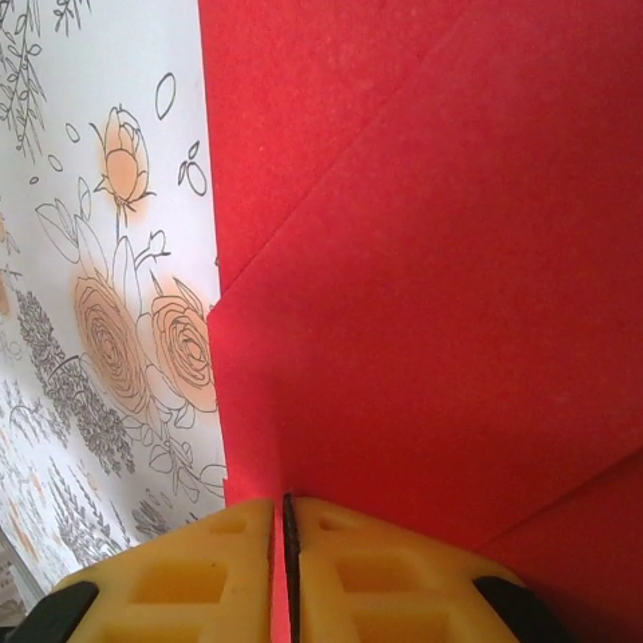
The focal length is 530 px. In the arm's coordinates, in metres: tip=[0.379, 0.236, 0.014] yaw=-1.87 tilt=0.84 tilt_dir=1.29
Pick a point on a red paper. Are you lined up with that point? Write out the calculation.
Red paper: pixel (464, 328)
Going straight down, the gripper lands at: (300, 509)
Error right in the picture ≈ 0.026 m
Error up in the picture ≈ 0.047 m
Picture right, in the arm's axes = (cos(yaw), sin(yaw)) = (cos(-1.87), sin(-1.87)) = (-0.295, -0.956)
Picture up, in the arm's axes = (-sin(yaw), cos(yaw)) = (0.956, -0.295)
Move = error right × picture right + error up × picture up = 0.026 × (-0.295, -0.956) + 0.047 × (0.956, -0.295) = (0.037, -0.039) m
Goal = tip + move = (0.379, 0.236) + (0.037, -0.039) = (0.416, 0.197) m
Distance to move = √(0.037² + (-0.039)²) = 0.054 m
Lined up (within 0.02 m)? 0.054 ≥ 0.02, so no
